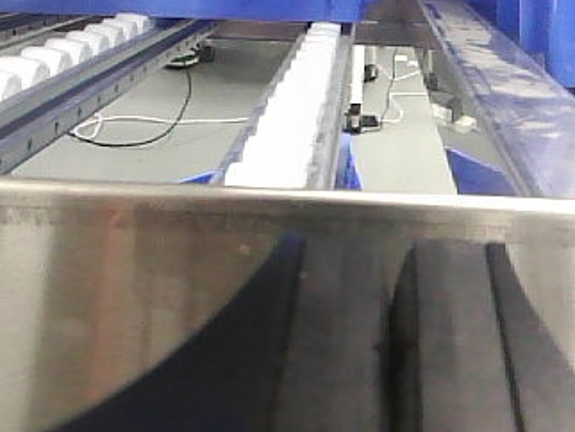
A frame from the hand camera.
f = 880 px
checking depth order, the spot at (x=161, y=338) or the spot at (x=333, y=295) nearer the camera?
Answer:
spot at (x=333, y=295)
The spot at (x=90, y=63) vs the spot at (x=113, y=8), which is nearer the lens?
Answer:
spot at (x=90, y=63)
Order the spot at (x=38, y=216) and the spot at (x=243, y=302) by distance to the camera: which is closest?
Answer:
spot at (x=243, y=302)
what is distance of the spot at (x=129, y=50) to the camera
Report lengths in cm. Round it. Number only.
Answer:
60
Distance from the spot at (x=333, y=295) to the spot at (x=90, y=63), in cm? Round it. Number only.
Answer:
47
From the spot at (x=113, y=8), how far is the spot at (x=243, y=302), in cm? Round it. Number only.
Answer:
62
